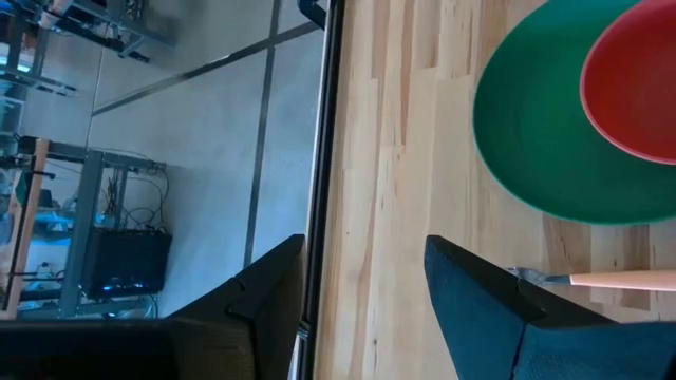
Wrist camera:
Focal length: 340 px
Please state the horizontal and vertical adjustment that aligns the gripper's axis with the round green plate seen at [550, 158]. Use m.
right 0.223; down 0.038

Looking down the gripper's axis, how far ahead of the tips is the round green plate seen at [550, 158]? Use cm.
27.3

